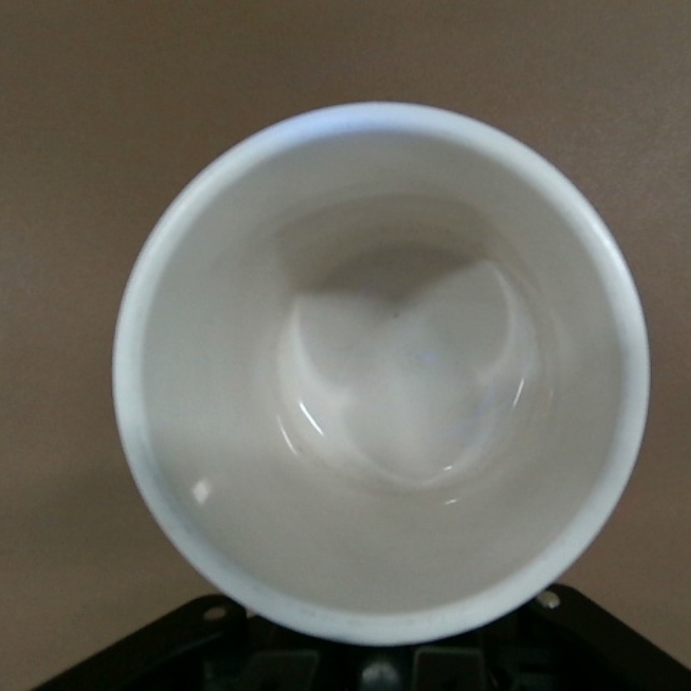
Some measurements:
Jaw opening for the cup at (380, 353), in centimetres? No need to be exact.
Maybe 10 cm.

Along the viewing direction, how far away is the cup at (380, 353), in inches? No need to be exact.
The cup at (380, 353) sits about 7 in away.

